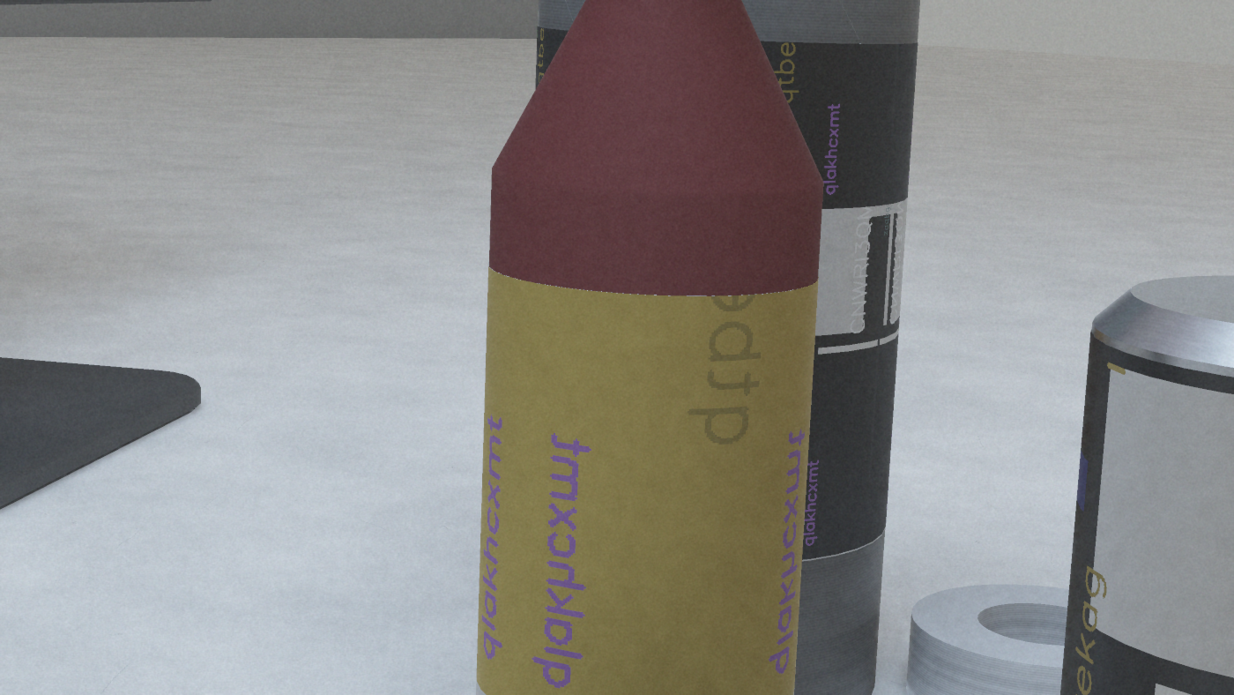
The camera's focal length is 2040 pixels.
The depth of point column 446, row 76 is 310.6 cm.
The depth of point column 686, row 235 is 36.7 cm.
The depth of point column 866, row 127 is 44.7 cm.
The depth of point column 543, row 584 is 38.4 cm.
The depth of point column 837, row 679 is 47.2 cm.
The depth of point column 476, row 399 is 80.7 cm.
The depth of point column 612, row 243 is 36.8 cm.
